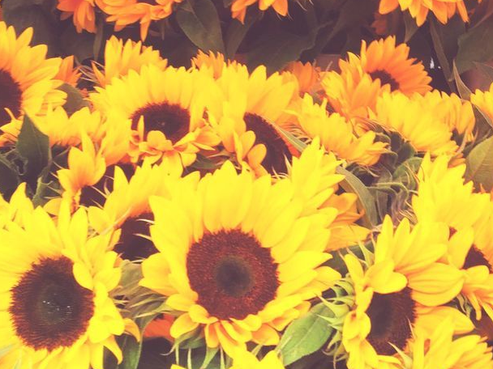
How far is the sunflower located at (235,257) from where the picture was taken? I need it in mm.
965 mm.
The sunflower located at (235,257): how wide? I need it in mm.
129 mm.
